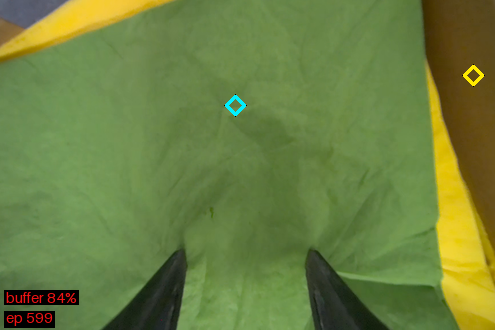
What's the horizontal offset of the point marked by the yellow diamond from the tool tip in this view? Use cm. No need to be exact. 8 cm to the right
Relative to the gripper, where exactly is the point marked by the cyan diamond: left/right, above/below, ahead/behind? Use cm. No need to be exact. 0 cm to the left, 7 cm up, 1 cm forward
